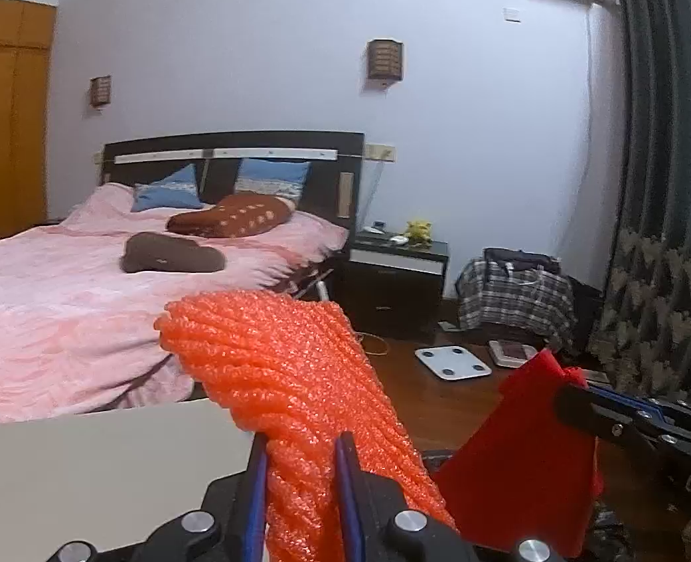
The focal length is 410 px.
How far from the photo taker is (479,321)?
198.7 cm

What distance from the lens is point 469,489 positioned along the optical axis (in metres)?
0.200

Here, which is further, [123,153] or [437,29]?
[123,153]

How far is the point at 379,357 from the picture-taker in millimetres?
1819

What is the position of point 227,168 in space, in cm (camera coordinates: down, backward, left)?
(-69.4, -232.2, 69.1)

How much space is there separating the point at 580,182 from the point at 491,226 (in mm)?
604

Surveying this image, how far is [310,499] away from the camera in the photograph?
9.3 cm

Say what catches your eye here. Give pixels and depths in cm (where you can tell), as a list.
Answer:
- beige table (37, 485): 31.6 cm
- red paper (528, 471): 17.6 cm
- orange foam net sleeve (296, 392)

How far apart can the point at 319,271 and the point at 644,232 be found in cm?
154.4

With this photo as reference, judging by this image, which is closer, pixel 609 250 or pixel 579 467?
pixel 579 467

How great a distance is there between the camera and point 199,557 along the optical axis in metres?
0.061

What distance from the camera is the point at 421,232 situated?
2140mm

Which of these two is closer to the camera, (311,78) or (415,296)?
(415,296)

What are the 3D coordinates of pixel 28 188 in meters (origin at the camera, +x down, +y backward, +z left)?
(-0.903, -2.627, 2.630)

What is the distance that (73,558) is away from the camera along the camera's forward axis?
1.93 inches

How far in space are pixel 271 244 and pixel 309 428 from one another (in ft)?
5.049

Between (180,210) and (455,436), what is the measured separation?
175.8cm

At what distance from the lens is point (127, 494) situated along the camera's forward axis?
34.4 centimetres
